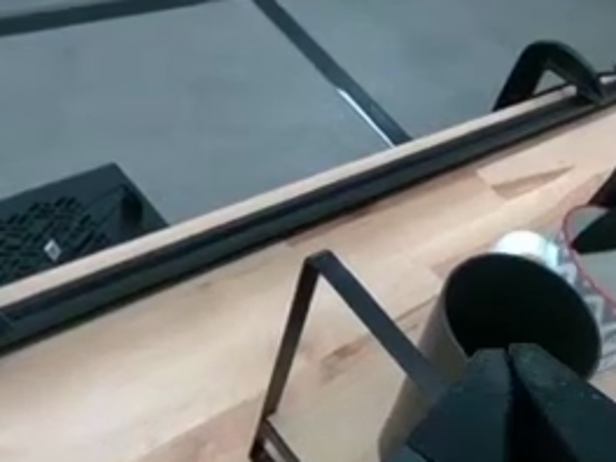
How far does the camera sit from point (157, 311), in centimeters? about 50 cm
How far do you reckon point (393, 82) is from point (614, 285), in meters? about 1.88 m
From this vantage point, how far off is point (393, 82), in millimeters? about 2206 mm
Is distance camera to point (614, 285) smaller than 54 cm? yes
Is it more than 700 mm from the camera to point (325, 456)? no
